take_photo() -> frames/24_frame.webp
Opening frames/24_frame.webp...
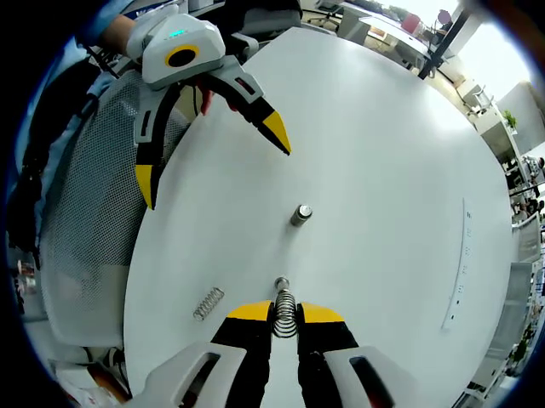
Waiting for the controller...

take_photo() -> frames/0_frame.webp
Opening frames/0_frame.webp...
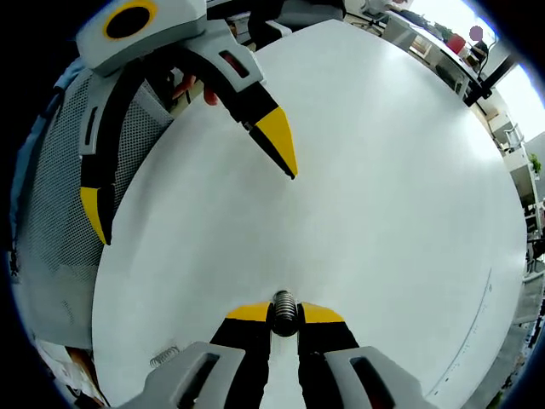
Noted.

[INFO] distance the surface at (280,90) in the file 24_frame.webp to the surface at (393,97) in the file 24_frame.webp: 27.4cm
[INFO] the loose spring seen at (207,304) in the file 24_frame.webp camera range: 19.4cm
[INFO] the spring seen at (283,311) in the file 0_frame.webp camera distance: 9.5cm
